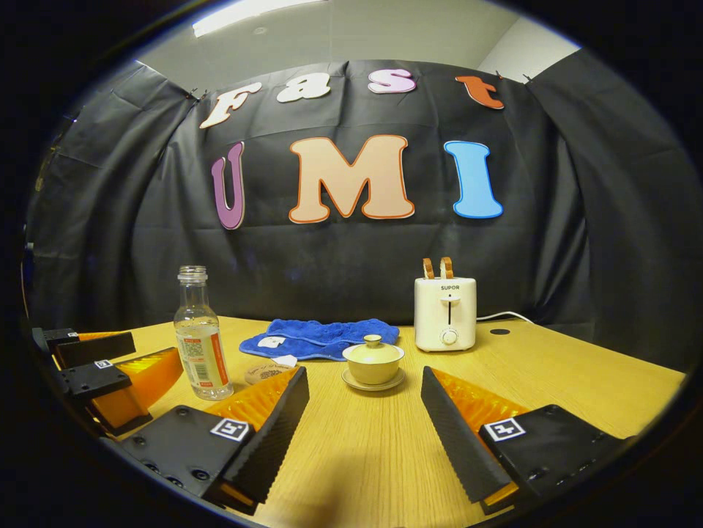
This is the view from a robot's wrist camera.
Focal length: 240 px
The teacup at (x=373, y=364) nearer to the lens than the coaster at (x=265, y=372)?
Yes.

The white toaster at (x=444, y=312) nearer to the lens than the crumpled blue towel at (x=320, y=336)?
Yes.

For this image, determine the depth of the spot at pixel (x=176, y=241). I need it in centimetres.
Approximately 75.0 centimetres.

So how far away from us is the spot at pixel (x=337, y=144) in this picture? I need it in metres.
Approximately 0.668 metres.

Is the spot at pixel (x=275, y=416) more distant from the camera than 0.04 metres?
Yes.

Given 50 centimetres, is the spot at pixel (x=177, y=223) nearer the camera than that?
No.

